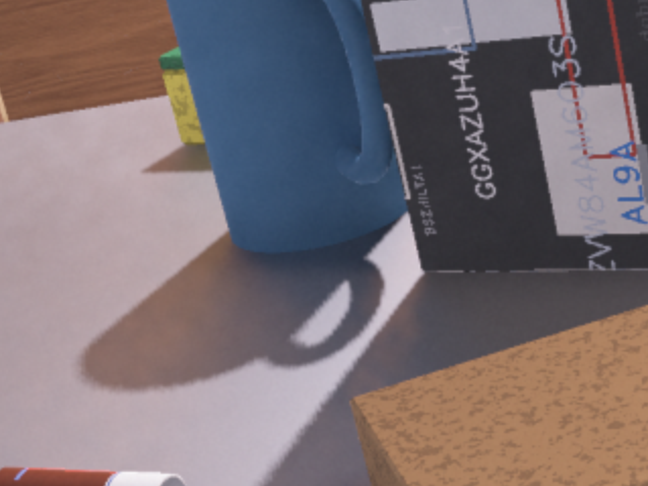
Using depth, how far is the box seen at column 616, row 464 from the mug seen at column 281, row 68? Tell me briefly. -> ~238 mm
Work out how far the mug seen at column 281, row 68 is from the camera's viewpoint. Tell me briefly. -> I'd say 497 mm.
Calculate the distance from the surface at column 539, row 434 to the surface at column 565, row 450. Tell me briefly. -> roughly 10 mm
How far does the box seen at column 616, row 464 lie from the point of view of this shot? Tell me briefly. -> That's 290 mm.
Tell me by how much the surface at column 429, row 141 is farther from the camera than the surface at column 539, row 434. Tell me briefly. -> 146 mm behind.
